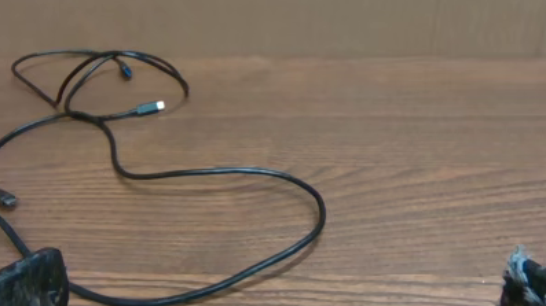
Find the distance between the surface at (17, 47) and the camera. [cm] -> 63.8 cm.
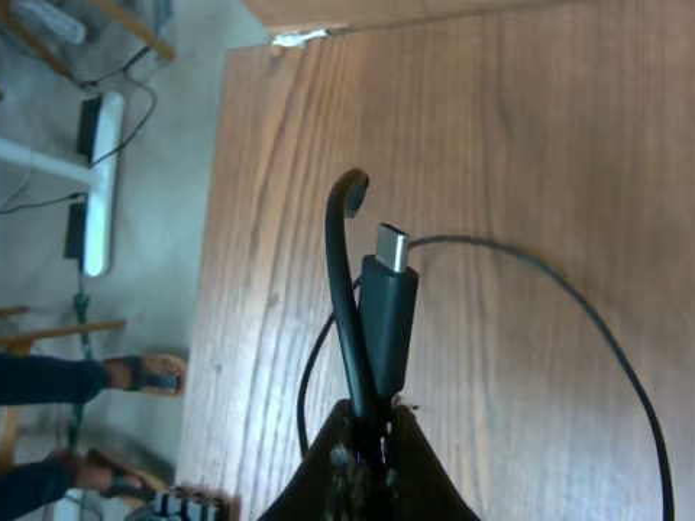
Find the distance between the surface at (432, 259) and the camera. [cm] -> 34.8 cm.
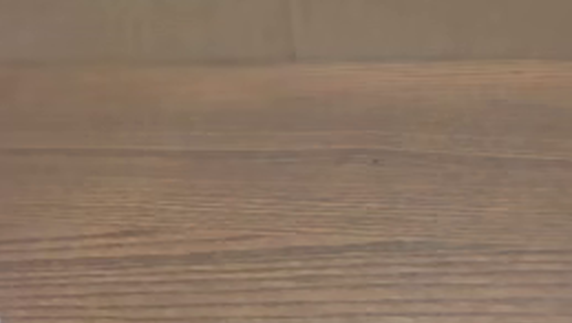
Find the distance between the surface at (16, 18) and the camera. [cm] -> 71.1 cm.
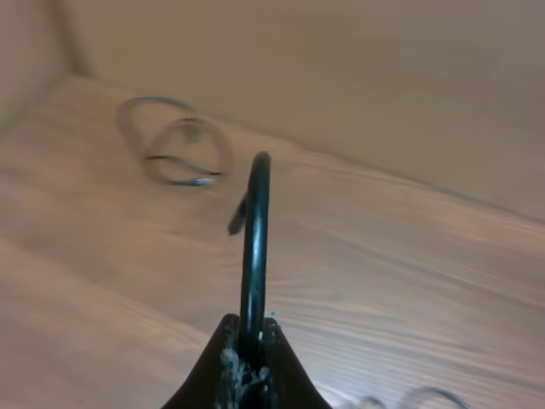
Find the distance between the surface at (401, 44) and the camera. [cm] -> 48.7 cm.
